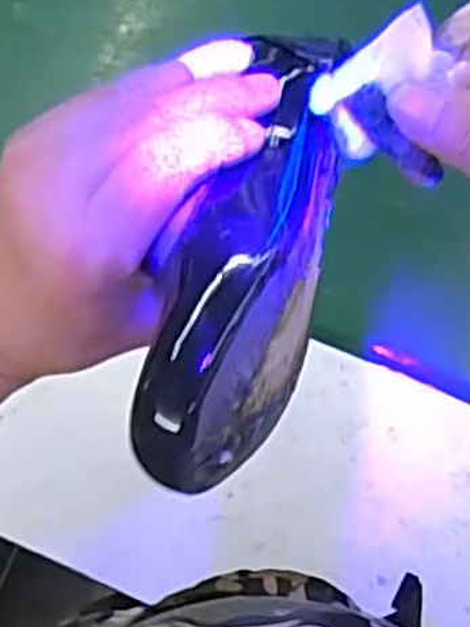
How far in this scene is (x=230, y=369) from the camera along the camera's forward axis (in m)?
0.268

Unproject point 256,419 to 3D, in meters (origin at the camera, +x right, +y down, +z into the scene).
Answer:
(0.008, 0.037, 0.296)

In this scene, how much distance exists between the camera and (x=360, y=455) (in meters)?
0.662

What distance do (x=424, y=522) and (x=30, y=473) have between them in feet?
1.031

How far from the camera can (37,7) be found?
0.856 m

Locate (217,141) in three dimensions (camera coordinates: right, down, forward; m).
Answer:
(-0.006, -0.055, 0.306)

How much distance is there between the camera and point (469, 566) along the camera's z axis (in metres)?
0.630

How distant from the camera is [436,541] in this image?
0.638m

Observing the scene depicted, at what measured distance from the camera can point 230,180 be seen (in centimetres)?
31.7

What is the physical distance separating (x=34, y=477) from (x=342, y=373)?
260mm

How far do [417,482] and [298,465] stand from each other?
93mm

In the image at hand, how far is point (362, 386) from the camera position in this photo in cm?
67.5

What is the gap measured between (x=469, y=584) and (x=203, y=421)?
1.458ft

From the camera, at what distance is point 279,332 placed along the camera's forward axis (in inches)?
11.57

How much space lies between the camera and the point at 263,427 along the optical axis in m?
0.307

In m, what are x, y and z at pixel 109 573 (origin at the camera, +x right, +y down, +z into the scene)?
(-0.099, 0.204, 0.660)

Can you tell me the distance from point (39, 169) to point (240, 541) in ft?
1.341
